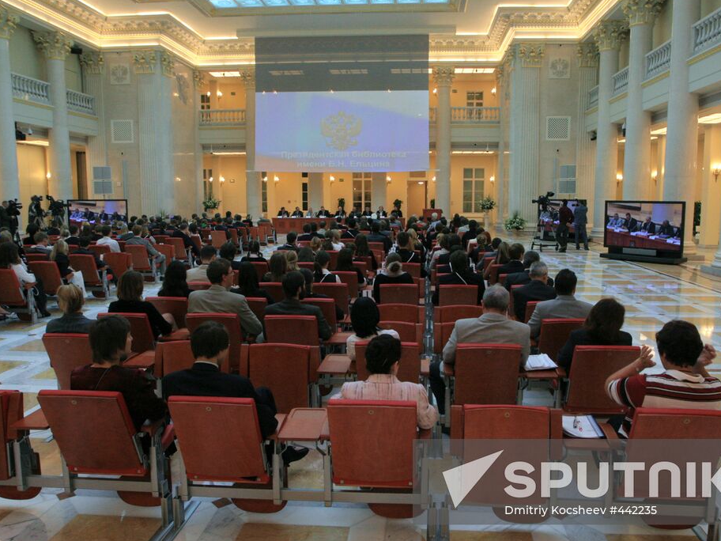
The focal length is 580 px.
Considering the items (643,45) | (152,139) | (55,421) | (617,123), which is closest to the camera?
(55,421)

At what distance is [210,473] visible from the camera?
9.51 ft

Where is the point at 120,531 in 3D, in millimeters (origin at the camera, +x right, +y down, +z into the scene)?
(-1240, 1351, 3058)

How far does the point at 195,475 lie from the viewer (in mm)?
2918

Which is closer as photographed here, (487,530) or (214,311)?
(487,530)

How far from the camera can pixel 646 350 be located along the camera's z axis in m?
2.91

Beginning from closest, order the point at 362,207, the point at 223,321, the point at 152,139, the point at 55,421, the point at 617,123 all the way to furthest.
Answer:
the point at 55,421, the point at 223,321, the point at 617,123, the point at 152,139, the point at 362,207

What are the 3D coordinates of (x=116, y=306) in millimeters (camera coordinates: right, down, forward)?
(-2123, 310, 5085)

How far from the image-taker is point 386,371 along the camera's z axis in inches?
118

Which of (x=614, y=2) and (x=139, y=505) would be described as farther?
(x=614, y=2)

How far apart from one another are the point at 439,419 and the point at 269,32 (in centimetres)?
2277

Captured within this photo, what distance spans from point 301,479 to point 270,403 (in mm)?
701

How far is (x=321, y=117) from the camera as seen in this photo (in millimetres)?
23369

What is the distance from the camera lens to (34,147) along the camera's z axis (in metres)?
22.3

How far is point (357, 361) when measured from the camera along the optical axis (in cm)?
395

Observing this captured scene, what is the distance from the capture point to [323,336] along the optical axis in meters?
4.88

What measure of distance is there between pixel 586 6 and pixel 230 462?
2110cm

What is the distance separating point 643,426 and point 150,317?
3.92 metres

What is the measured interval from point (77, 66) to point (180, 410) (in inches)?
973

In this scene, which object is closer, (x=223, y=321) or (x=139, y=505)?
(x=139, y=505)

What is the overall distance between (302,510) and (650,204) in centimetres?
1308

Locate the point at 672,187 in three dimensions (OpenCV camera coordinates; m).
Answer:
(7.72, -2.07, 14.02)

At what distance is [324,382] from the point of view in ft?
16.7
